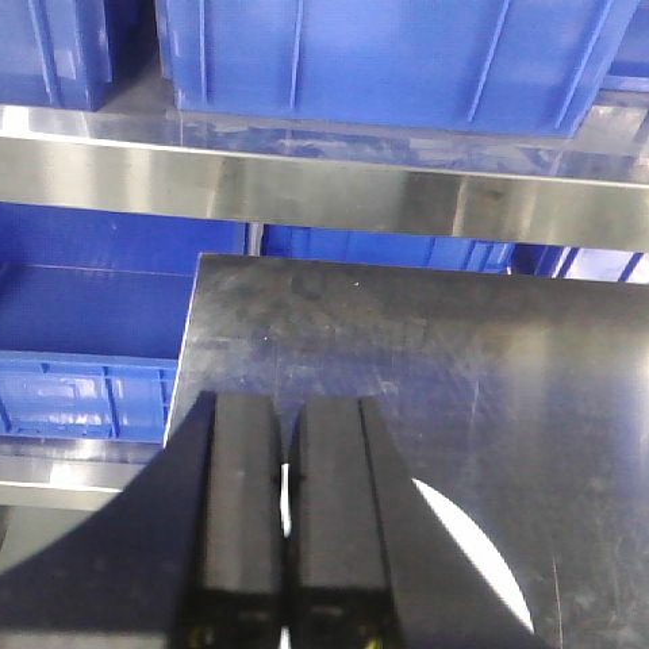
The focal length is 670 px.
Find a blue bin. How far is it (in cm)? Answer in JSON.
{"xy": [505, 66], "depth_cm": 47.9}
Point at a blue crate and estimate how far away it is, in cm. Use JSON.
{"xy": [15, 318], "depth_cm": 100.2}
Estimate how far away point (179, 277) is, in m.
1.080
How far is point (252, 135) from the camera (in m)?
0.479
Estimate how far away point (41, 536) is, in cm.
117.3
